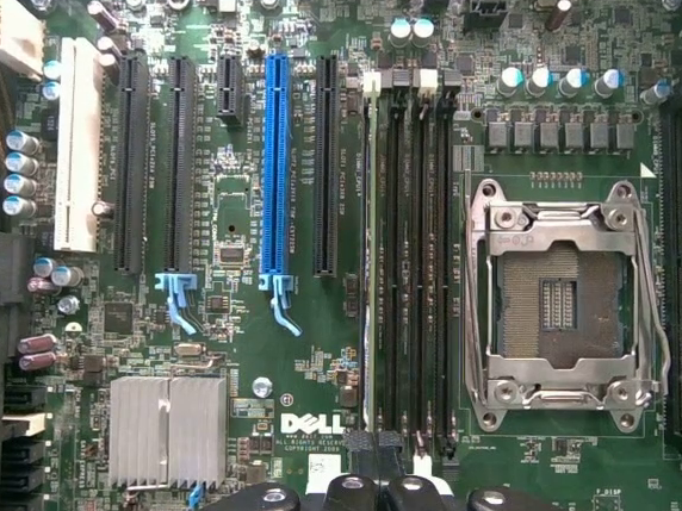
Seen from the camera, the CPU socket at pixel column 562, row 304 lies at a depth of 8 inches.
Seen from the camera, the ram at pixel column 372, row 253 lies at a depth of 8 inches.
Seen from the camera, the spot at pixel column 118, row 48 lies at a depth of 8 inches.
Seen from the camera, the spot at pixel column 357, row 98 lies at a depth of 8 inches.
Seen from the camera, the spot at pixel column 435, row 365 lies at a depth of 7 inches.
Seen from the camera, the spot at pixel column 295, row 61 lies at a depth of 8 inches.
